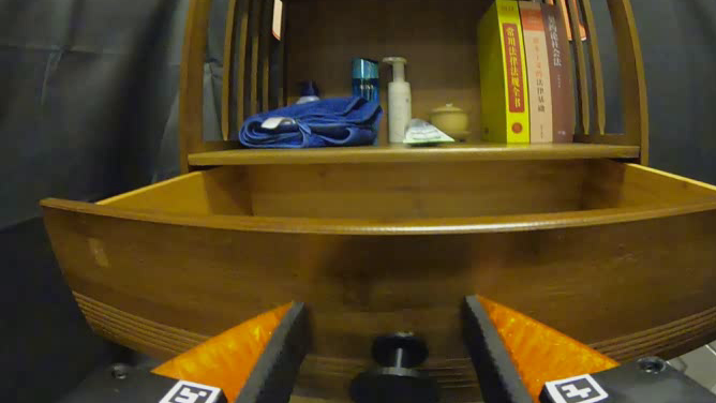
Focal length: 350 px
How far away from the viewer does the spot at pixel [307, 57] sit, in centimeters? Roughly 70.6 cm.
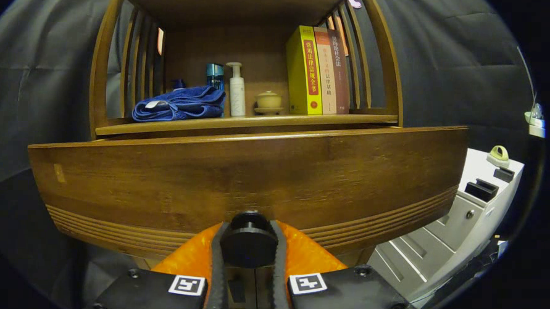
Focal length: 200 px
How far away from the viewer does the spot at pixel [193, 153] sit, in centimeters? Roughly 14.3 cm.
